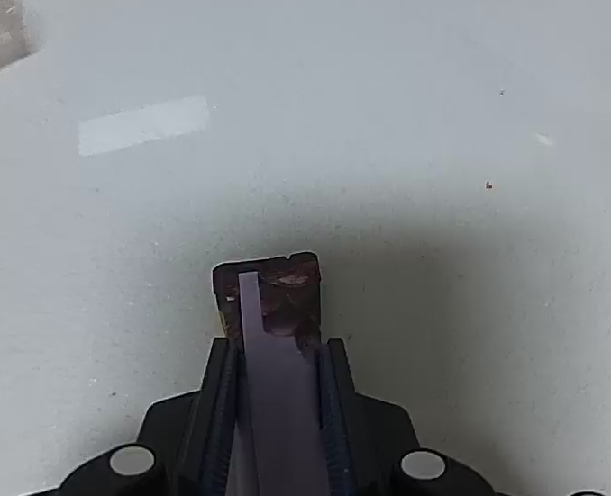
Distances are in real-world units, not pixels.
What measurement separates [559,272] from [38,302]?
0.150 m

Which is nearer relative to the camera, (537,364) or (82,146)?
(537,364)

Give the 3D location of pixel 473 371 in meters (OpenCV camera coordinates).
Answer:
(0.043, 0.032, 0.135)

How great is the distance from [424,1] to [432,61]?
3.9 centimetres

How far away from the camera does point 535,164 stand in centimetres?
16.9

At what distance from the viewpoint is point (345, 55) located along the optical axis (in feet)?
0.631

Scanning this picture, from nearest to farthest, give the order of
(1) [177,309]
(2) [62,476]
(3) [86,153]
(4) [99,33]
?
(2) [62,476] → (1) [177,309] → (3) [86,153] → (4) [99,33]

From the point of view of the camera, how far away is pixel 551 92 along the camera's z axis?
0.608 ft

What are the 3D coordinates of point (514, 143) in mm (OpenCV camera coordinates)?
(69, -34, 173)

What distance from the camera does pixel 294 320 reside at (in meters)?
0.128

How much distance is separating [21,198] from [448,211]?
0.134 meters

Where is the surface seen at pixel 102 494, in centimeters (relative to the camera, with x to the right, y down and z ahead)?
(-2.7, 3.4, 6.7)

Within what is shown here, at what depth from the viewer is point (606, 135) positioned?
0.577 ft

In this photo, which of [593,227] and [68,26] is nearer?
[593,227]

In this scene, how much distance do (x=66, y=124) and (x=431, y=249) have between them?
0.128 meters

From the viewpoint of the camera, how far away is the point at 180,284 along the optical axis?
148mm

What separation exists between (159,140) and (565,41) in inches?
6.50

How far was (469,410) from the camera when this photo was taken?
13.1 cm

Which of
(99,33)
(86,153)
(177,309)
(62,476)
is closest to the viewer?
(62,476)

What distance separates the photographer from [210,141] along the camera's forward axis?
0.565 ft

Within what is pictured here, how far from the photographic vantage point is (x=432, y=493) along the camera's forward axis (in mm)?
70

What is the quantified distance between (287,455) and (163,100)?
0.127 m

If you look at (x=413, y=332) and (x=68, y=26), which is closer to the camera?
(x=413, y=332)
